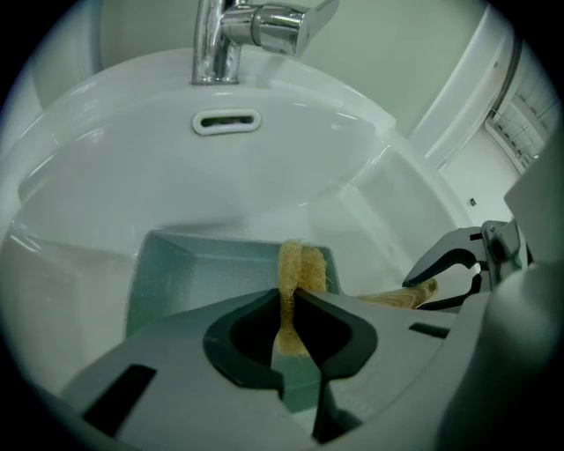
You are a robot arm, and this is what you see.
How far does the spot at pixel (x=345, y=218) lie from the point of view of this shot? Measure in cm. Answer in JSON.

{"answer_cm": 21.9}

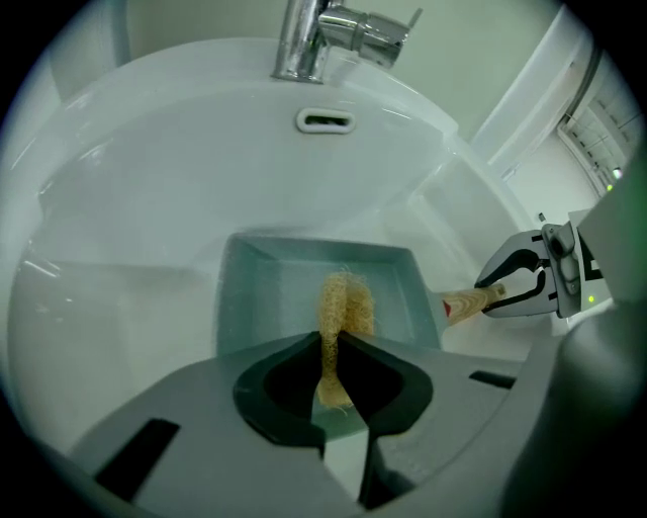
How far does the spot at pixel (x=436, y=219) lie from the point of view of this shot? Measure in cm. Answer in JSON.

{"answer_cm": 26.1}

